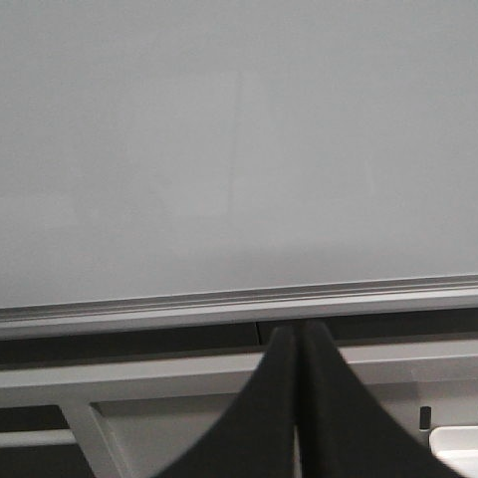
- left-right and up-down from the tool axis to the whiteboard at <280, 129>: left 1.0 cm, then up 3.4 cm
- the whiteboard at <280, 129> approach depth from the fingertips: 13.0 cm
